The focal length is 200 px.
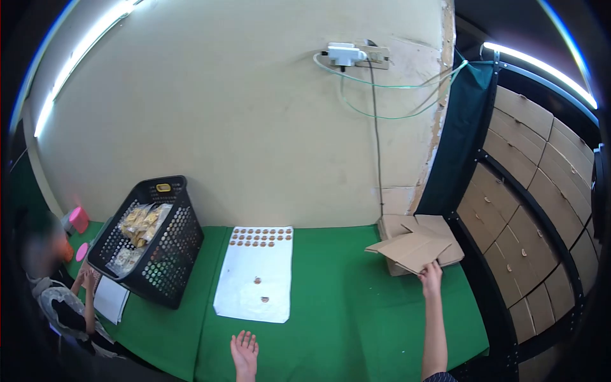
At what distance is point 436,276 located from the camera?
0.412m

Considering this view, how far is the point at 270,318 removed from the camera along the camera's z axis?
60.8 centimetres

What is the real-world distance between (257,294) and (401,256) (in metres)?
0.564

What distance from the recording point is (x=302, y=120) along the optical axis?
63.3cm

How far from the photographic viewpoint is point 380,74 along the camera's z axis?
1.692 ft

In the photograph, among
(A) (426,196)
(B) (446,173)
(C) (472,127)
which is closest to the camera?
(C) (472,127)

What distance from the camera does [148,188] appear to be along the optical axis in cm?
79.3

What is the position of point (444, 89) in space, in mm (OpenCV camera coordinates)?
(515, -395, 527)

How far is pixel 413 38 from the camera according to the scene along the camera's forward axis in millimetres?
417

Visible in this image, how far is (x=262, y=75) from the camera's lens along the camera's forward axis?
57.2 cm

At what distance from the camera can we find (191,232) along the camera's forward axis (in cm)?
76.1

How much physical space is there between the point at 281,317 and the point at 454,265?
811 millimetres

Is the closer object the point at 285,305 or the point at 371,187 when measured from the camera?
the point at 285,305

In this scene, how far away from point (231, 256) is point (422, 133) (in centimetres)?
99.0

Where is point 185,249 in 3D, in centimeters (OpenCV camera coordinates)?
(-53.2, 23.8, 69.5)

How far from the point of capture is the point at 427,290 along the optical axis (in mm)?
403

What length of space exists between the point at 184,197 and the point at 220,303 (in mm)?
470

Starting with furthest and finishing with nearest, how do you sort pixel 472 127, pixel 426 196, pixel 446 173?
pixel 426 196 > pixel 446 173 > pixel 472 127

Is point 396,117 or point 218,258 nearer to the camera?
point 396,117

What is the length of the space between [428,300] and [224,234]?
948 millimetres

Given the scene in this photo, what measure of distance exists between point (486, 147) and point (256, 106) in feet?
3.234

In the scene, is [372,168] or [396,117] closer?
[396,117]

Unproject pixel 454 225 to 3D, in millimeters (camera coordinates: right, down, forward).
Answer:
(777, 168, 822)
